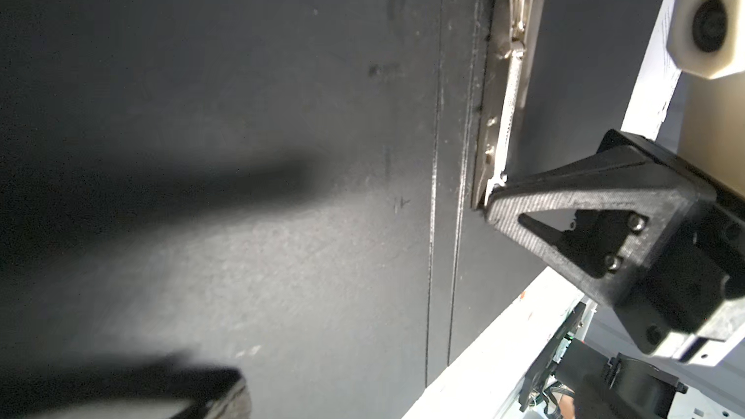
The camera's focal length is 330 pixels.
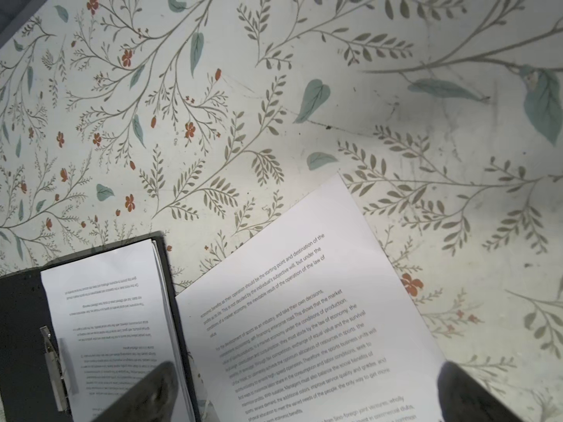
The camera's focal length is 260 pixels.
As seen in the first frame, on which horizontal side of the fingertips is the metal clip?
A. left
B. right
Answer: B.
